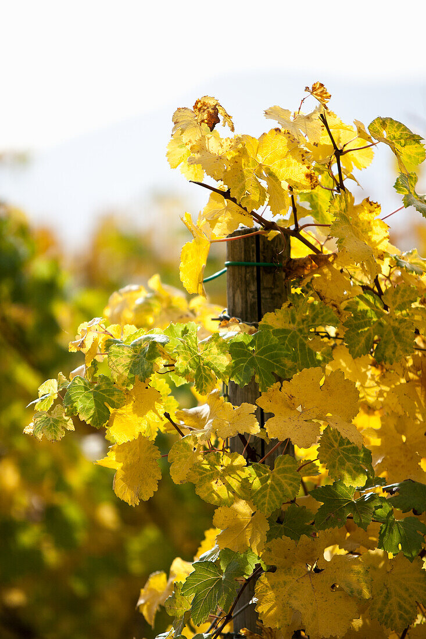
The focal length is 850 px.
* **depth separation the yellow autumn leaf located at (x=311, y=406) to the green wire tie located at (x=240, y=264):** 208 mm
* **far object point (x=186, y=466) vs the wooden vineyard post located at (x=252, y=308):** the wooden vineyard post located at (x=252, y=308)
* **the vine stem located at (x=260, y=218) range from camera:** 1053 mm
* **straight-line distance the green leaf located at (x=300, y=331) to the yellow autumn leaf located at (x=311, y=406):** 115 mm
